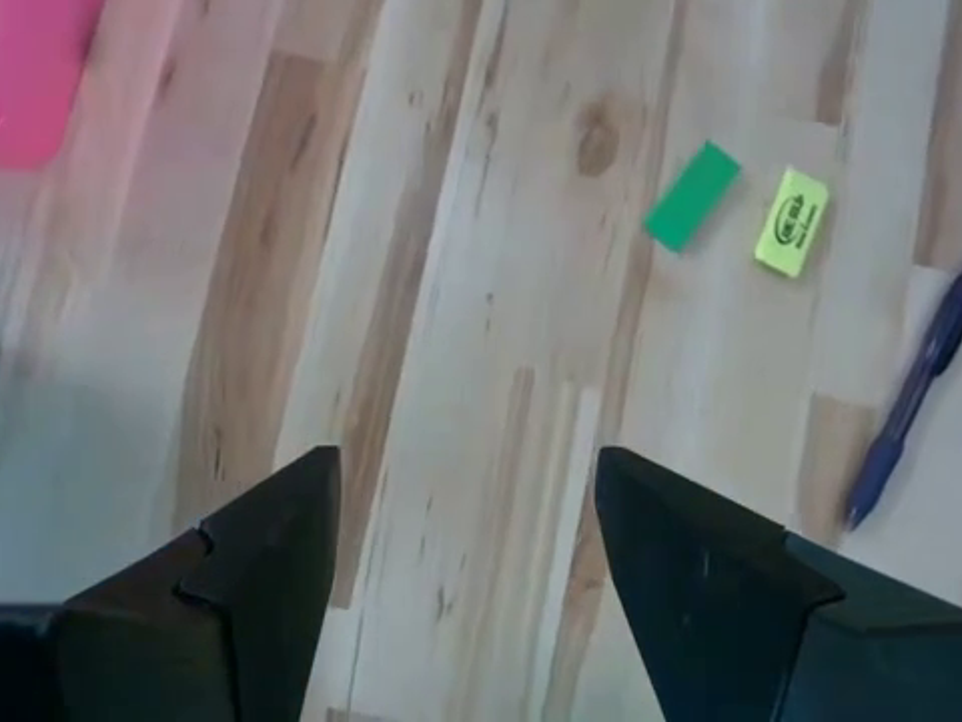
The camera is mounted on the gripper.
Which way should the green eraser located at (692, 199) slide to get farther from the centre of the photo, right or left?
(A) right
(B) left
A
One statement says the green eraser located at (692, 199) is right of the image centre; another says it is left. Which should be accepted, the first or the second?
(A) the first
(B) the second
A
